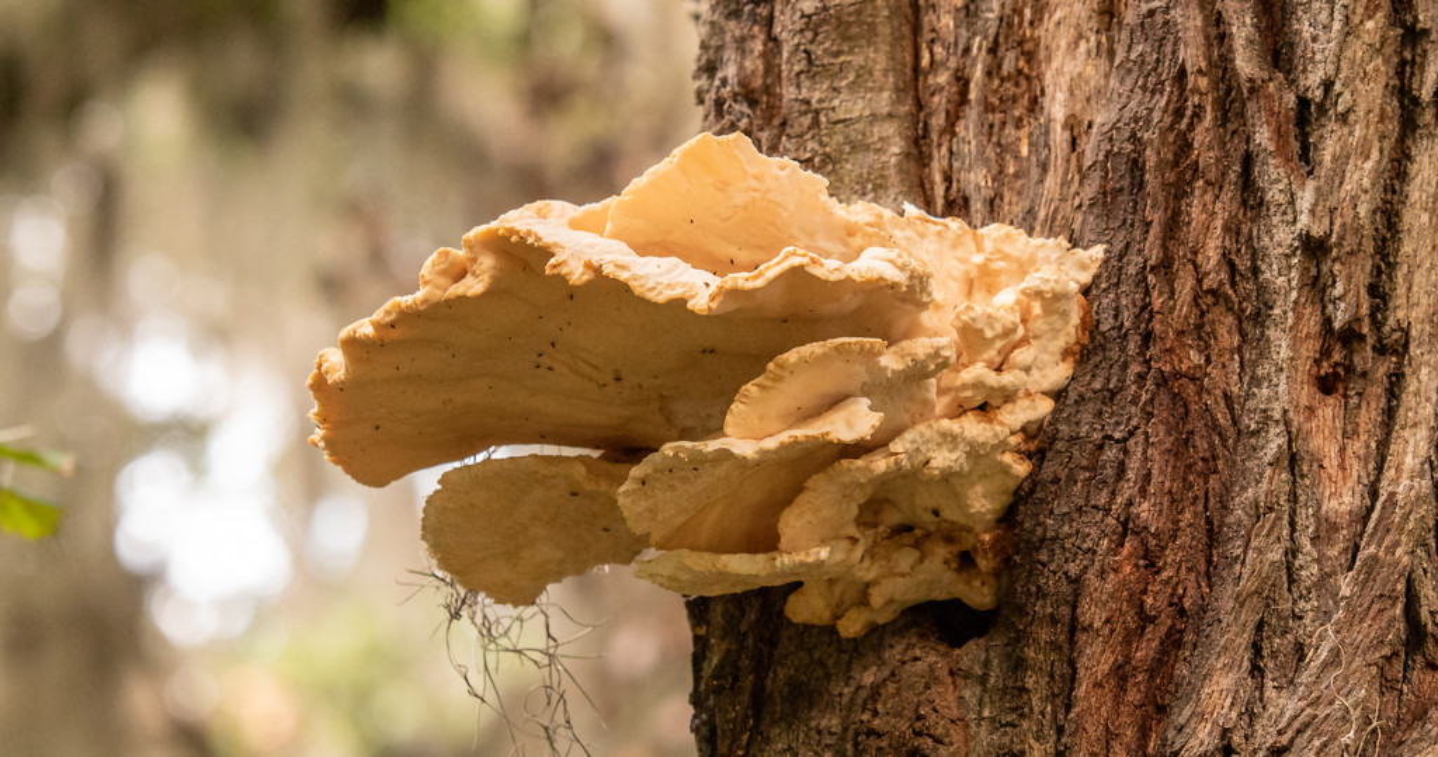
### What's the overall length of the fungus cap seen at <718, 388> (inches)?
10.6in

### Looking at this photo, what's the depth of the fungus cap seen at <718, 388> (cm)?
52.0cm

